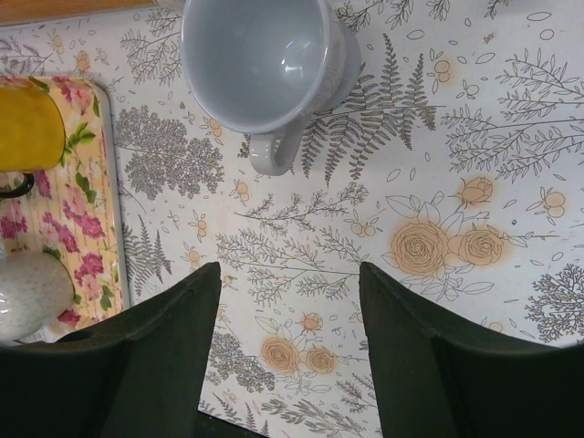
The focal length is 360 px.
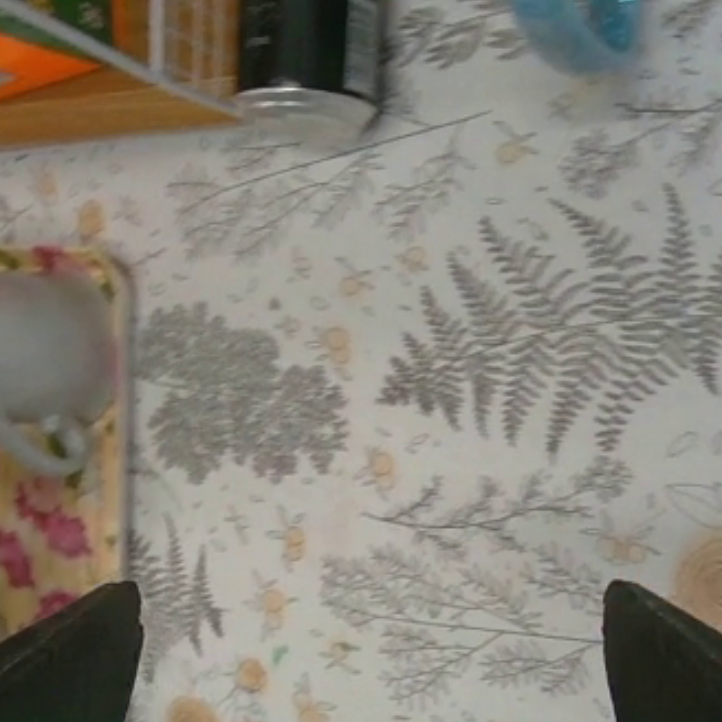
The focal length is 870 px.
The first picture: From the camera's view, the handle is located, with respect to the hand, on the left.
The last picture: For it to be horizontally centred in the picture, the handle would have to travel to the right.
